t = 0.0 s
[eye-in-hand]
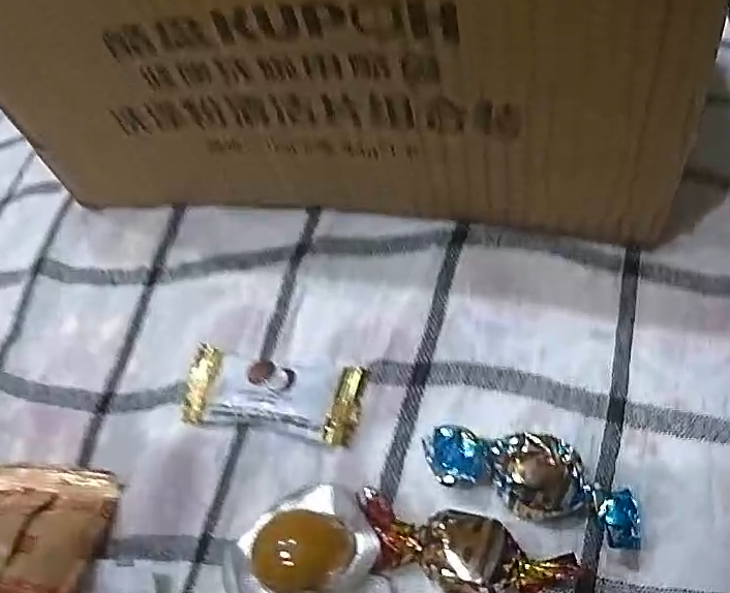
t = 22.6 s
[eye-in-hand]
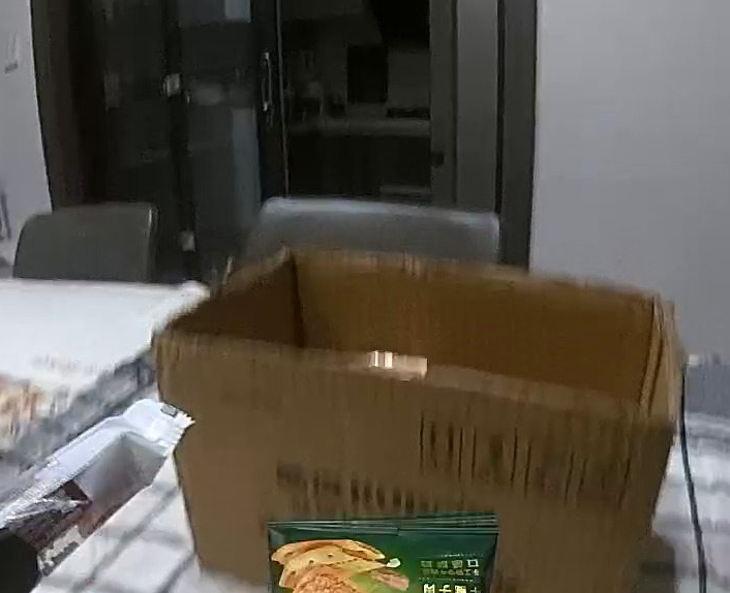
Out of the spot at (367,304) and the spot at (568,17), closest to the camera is the spot at (367,304).
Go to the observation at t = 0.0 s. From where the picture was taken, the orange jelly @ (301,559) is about 0.157 metres away.
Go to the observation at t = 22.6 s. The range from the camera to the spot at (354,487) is 0.265 metres.
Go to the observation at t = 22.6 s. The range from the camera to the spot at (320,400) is 0.256 metres.
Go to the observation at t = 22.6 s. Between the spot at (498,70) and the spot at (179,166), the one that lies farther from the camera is the spot at (179,166).
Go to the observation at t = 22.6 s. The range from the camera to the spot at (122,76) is 1.895 metres.
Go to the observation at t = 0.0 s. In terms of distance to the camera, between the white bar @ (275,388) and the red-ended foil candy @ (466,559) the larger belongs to the white bar.
